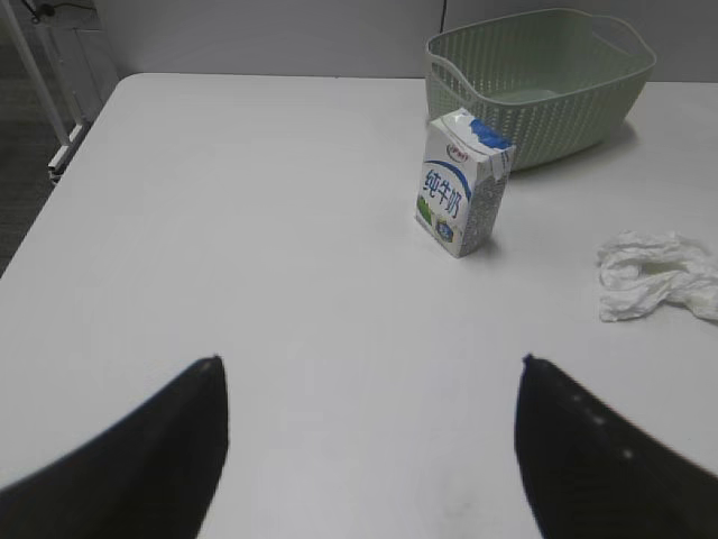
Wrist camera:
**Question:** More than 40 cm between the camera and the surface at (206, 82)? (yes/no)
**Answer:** Yes

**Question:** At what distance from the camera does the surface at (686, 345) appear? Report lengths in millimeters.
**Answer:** 428 mm

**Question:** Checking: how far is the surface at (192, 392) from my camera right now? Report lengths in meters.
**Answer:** 0.100 m

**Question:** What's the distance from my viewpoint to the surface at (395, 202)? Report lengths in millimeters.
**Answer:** 529 mm

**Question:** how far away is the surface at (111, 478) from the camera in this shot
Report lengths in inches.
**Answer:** 2.9 in

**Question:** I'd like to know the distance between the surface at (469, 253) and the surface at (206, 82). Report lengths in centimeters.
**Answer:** 39.5 cm

